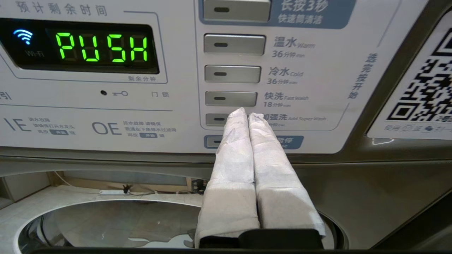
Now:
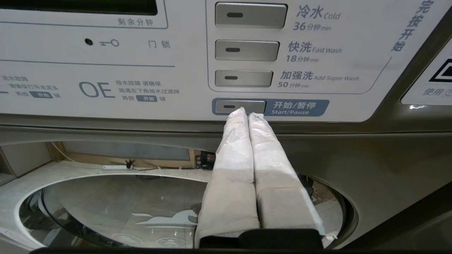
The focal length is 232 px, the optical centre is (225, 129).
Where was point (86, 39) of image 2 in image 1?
[101, 91]
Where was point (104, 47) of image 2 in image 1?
[115, 97]
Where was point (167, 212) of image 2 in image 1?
[163, 238]
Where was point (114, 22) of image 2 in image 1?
[125, 78]
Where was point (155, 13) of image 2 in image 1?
[158, 72]
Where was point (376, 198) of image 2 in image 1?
[360, 222]
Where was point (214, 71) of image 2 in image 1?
[205, 114]
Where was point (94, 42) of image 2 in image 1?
[107, 92]
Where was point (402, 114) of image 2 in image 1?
[368, 146]
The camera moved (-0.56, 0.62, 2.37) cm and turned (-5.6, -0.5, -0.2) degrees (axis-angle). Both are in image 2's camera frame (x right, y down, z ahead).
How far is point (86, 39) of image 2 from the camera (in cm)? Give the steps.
Match in image 1: (101, 91)
Lens distortion: small
With the camera's turn undone = (101, 91) rotated by (5.6, 0.5, 0.2) degrees = (101, 67)
Parallax in y = 67 - 39 = 28 px
Pixels from centre = 67 - 129 = -62 px
Depth = (focal length × move down - pixels from centre × move ahead) / parallax = (232 × 0.62 - (-62) × 2.37) / 28 = (143.84 - (-146.94)) / 28 = 290.78 / 28 = 10.4 cm
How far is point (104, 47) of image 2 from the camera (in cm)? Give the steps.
Match in image 1: (115, 97)
Lens distortion: small
With the camera's turn undone = (115, 97) rotated by (5.6, 0.5, 0.2) degrees = (116, 73)
Parallax in y = 73 - 47 = 26 px
Pixels from centre = 73 - 129 = -56 px
Depth = (focal length × move down - pixels from centre × move ahead) / parallax = (232 × 0.62 - (-56) × 2.37) / 26 = (143.84 - (-132.72)) / 26 = 276.56 / 26 = 10.6 cm
